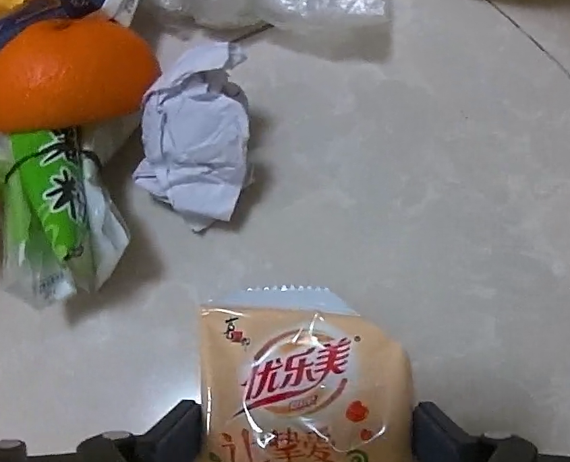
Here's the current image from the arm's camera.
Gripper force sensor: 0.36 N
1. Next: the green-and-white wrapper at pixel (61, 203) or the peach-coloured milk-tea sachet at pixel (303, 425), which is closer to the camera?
the peach-coloured milk-tea sachet
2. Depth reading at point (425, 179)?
19.0 cm
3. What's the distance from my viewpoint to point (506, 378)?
15.9 cm
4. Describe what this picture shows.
A peach-coloured packet with red Chinese writing sits between dark gripper fingers, with a crumpled piece of white paper, an orange fruit, a green-and-white wrapper and some clear plastic further away.
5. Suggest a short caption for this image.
Gripper at a peach-coloured packet
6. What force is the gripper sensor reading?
The gripper force sensor reads 0.36 N.
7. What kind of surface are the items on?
A pale, glossy tiled surface
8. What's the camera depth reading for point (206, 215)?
17.3 cm
